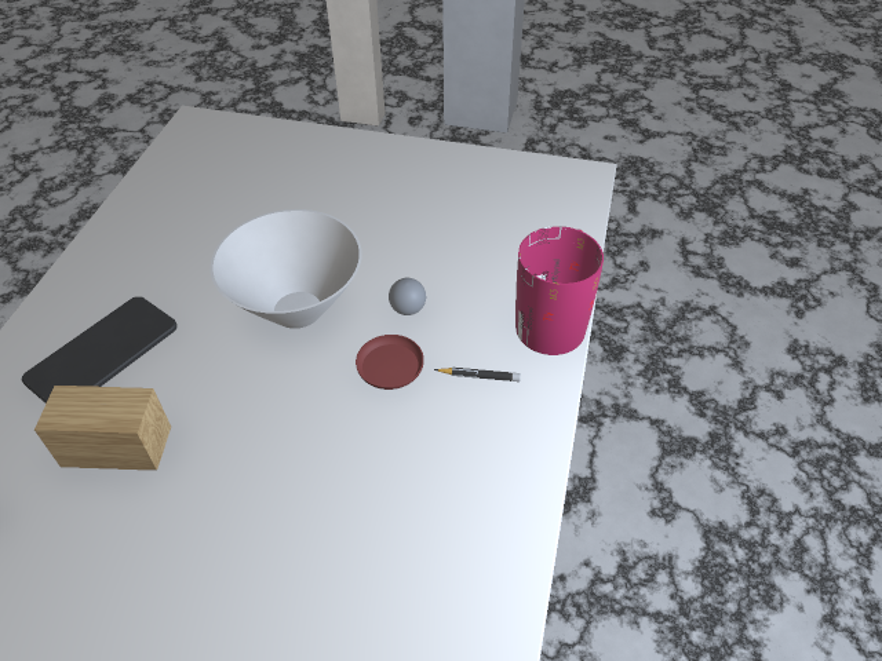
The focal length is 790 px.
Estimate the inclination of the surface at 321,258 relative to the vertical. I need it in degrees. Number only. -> 33
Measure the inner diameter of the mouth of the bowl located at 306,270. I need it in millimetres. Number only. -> 156
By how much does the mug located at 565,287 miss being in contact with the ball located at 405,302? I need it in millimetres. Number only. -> 102
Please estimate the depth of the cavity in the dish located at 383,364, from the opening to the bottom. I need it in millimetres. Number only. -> 10
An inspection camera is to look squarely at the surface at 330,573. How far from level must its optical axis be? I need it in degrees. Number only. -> 90
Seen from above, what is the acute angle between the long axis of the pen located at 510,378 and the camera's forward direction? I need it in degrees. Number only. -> 82
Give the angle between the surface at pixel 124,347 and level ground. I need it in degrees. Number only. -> 0
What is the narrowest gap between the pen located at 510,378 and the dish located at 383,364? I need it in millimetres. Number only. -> 13
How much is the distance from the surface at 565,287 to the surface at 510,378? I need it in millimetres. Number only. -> 119
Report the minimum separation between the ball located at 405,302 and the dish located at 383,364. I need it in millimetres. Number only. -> 30
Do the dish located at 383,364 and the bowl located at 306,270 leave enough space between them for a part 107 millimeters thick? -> no
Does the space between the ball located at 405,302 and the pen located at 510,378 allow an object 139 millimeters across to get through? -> no
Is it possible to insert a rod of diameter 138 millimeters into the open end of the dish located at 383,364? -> no
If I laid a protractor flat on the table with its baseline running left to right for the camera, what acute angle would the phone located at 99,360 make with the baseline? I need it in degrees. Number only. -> 52
